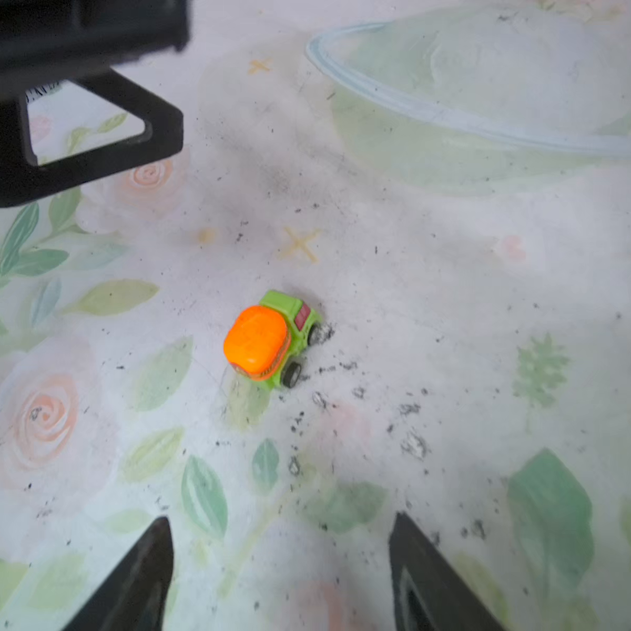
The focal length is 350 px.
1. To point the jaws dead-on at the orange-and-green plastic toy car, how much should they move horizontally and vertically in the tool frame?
0.001 m to the right and 0.019 m up
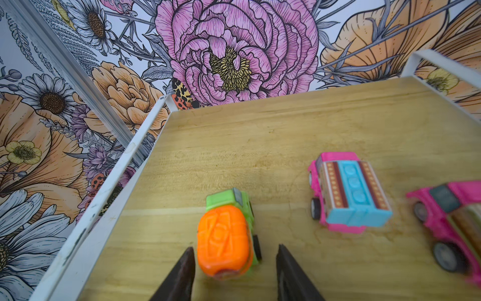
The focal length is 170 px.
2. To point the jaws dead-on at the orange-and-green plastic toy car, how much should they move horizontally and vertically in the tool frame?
0.003 m to the left and 0.022 m up
